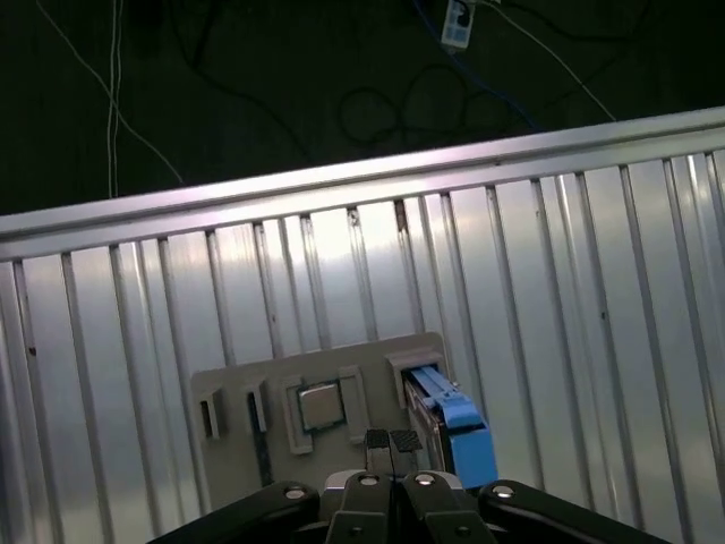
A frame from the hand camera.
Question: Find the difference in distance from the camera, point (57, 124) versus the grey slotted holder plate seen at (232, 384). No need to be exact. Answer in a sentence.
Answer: Point (57, 124) is 84 cm farther back.

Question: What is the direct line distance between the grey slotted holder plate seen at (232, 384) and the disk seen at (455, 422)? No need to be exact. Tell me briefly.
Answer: Straight line: 21 cm.

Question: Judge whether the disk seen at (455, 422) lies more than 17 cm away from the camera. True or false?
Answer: true

